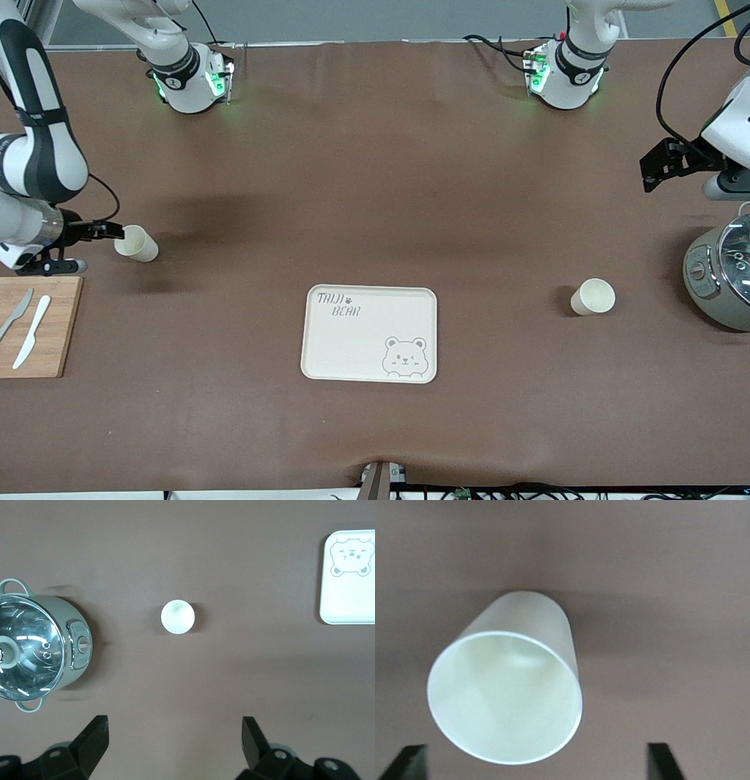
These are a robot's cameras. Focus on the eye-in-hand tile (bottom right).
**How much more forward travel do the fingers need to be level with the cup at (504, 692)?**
9.9 centimeters.

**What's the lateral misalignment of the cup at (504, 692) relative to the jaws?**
Left by 2.5 centimeters.

